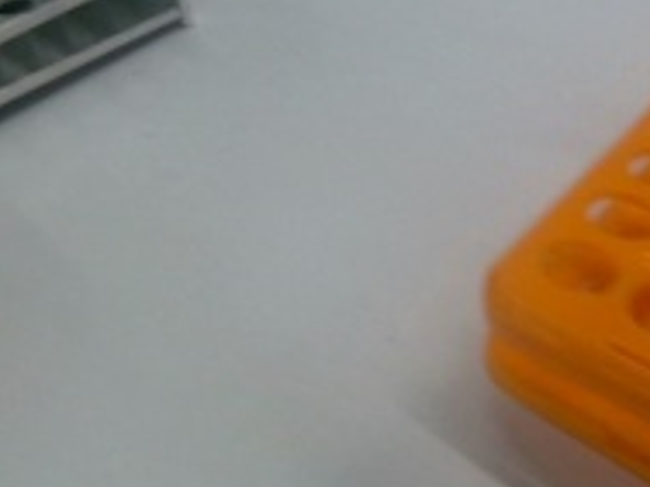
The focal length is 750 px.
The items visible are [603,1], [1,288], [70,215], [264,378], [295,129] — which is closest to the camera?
[264,378]

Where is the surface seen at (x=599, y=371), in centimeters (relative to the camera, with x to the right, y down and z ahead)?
(5.9, 2.8, 16.6)

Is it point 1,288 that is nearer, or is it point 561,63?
point 1,288

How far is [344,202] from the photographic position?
28.2 centimetres

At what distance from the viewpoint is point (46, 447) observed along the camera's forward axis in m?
0.213

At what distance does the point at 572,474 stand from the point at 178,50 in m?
0.282

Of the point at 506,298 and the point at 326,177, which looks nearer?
the point at 506,298

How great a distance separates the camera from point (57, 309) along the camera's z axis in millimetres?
254

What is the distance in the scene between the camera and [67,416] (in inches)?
8.69

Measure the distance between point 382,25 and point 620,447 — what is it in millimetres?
258

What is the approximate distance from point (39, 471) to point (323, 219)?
0.128 m

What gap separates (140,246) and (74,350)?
5.0cm

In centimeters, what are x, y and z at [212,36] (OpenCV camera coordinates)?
(-5.9, -10.8, 39.0)

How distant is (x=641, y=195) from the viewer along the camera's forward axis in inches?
7.76

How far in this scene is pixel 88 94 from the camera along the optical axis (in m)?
0.357

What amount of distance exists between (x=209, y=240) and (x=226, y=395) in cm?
7.0

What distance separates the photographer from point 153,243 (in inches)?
10.82

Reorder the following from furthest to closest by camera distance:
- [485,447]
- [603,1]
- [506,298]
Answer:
1. [603,1]
2. [485,447]
3. [506,298]

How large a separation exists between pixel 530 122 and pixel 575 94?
0.028m

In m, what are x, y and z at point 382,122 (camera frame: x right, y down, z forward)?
(0.024, -0.051, 0.318)

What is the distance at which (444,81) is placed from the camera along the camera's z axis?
0.337 metres

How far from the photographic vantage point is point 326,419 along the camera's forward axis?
0.213 m
